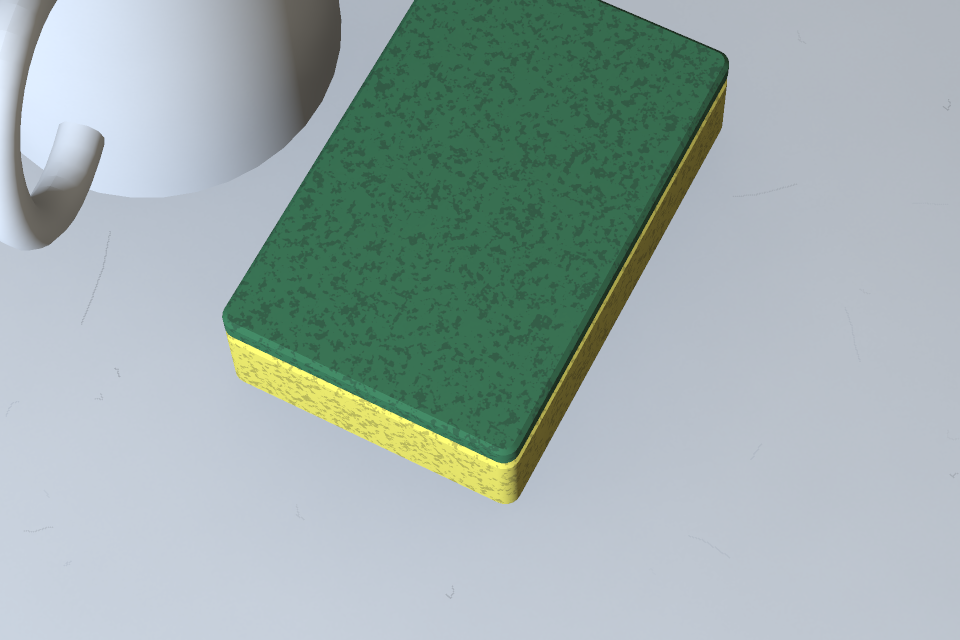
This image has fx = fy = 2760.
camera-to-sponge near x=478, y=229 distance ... 54.8 centimetres.
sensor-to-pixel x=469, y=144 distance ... 55.7 centimetres.
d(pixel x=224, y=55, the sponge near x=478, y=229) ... 6.1 centimetres.
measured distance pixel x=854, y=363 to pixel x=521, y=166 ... 8.0 centimetres.
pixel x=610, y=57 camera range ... 56.4 centimetres.
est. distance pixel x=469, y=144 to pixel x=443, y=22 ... 2.9 centimetres.
